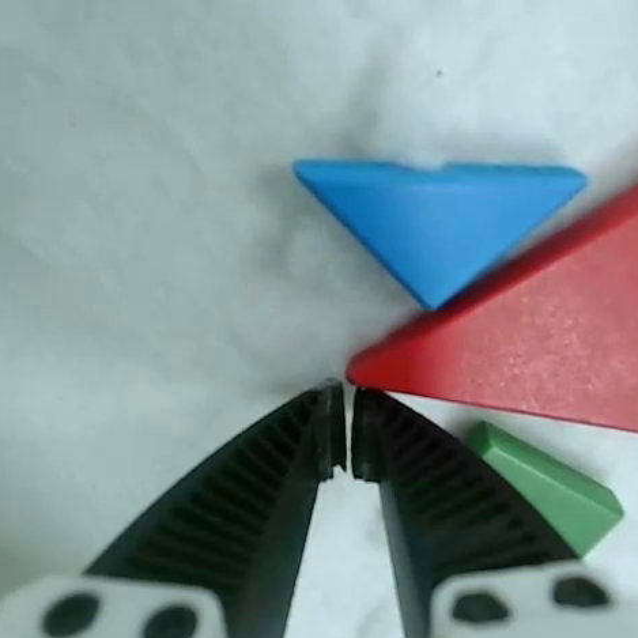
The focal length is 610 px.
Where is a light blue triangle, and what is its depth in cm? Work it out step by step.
Pixel: (438, 211)
Opposite edges: (437, 307), (440, 166)
Span in the image = √((440 - 437)² + (307 - 166)²) = 141 px
Physical span ≈ 2.4 cm
Distance = focal length × physical span / span in the image = 610 × 2.4 / 141 = 10.4 cm
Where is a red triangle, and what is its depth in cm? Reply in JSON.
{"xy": [612, 327], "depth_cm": 11.1}
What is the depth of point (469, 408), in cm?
12.7
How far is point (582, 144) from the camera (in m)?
0.107
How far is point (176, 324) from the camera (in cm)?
11.7
